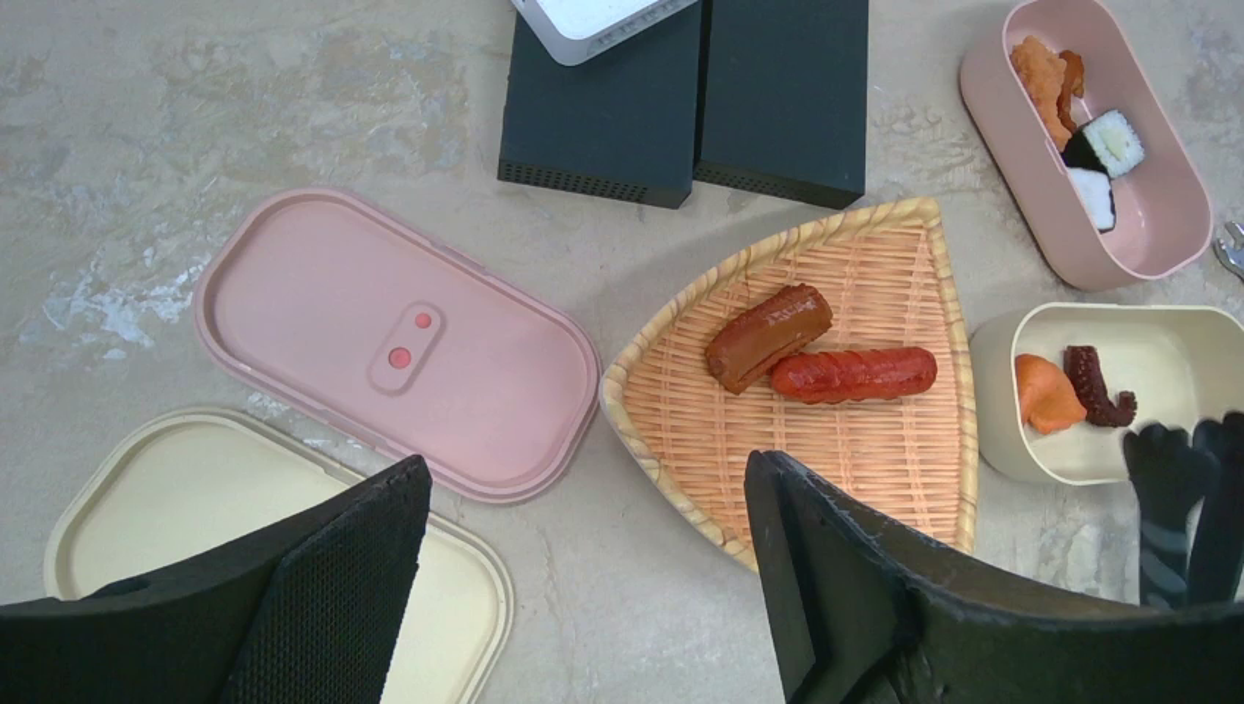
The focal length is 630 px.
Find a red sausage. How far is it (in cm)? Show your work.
Pixel: (831, 377)
Edge pixels: (853, 350), (855, 399)
Apparent size = √((855 - 853)² + (399 - 350)²) = 49 px
Physical size ≈ 2.5 cm
Depth = focal length · physical size / apparent size = 630 · 2.5 / 49 = 32.1 cm
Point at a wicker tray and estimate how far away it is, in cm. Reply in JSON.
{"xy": [892, 448], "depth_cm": 35.3}
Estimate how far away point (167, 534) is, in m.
0.268
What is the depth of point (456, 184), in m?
0.325
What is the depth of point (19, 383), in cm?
26.7
